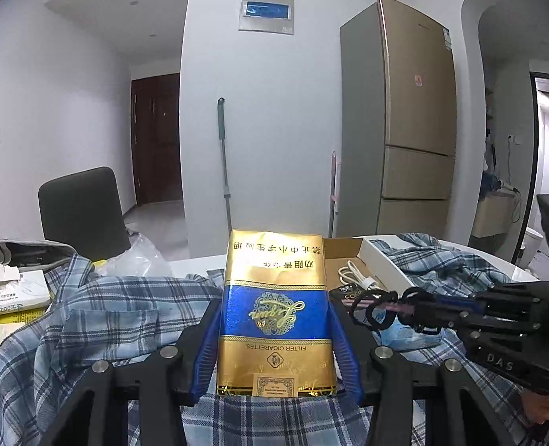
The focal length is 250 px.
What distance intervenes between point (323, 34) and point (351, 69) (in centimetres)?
32.3

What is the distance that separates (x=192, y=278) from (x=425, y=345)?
0.32 m

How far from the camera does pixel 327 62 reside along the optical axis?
1.25m

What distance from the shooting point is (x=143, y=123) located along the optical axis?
3.31 meters

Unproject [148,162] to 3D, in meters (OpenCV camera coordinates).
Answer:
(-2.044, -1.022, 3.527)

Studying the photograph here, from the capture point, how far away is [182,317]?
24.9 cm

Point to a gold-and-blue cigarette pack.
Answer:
[276,311]

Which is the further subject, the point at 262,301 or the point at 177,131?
the point at 177,131

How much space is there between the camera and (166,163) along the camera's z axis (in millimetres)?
3597

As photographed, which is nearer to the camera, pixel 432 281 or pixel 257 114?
pixel 432 281

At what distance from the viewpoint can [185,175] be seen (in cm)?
129.6

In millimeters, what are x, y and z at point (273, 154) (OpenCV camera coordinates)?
(-7, -393, 1374)

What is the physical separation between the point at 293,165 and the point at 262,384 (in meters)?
1.40

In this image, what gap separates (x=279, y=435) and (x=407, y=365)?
152mm

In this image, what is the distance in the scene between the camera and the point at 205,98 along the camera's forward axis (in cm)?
118.9

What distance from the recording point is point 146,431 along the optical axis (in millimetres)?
36

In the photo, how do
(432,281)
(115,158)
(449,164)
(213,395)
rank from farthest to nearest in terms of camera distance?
(115,158) > (449,164) > (432,281) > (213,395)

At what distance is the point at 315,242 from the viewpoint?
0.13 m
